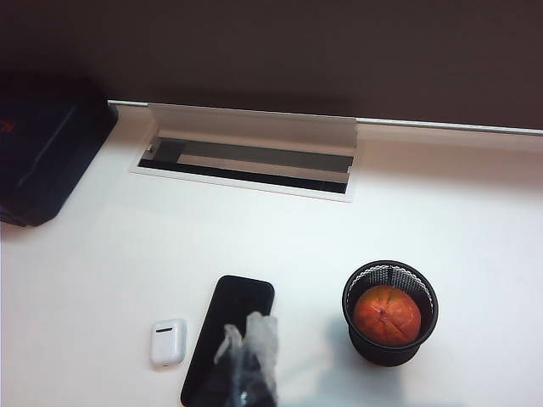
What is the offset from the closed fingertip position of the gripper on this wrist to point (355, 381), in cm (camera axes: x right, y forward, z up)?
(9.9, 34.6, -16.8)

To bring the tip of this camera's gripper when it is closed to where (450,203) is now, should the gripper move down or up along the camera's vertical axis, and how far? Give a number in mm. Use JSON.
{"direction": "up", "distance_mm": 36}

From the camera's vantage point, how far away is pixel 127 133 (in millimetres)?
758

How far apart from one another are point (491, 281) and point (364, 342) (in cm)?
20.4

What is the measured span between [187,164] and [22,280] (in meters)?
0.32

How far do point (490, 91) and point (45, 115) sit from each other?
714 mm

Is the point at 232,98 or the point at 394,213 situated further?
the point at 232,98

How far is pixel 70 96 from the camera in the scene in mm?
708

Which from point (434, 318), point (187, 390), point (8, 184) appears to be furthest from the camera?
point (8, 184)

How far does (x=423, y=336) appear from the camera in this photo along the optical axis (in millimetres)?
362

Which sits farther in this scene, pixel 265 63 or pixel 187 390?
pixel 265 63

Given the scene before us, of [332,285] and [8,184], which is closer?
[332,285]

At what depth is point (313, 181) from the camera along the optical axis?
0.61 metres

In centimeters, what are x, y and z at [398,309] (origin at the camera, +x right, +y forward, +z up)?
(12.7, 40.4, -11.2)

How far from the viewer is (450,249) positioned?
0.50 metres

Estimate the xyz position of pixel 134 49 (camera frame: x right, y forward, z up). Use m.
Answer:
(-0.225, 0.616, 0.243)

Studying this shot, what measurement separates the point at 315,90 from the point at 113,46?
33.1 centimetres

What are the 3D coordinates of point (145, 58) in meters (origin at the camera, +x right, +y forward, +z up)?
(-0.212, 0.629, 0.233)

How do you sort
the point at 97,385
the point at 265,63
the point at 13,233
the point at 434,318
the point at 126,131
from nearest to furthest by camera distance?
the point at 434,318, the point at 97,385, the point at 265,63, the point at 13,233, the point at 126,131

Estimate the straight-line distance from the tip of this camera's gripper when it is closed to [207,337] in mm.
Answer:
426

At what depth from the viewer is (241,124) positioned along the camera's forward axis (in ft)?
2.17

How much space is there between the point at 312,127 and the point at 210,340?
13.82 inches

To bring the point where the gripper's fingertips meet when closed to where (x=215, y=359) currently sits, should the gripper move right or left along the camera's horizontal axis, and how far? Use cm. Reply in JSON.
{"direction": "left", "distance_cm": 6.6}

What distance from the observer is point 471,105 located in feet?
1.78

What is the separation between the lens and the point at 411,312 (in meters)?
0.40

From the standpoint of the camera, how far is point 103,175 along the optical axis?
70.8 cm

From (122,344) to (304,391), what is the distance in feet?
0.82
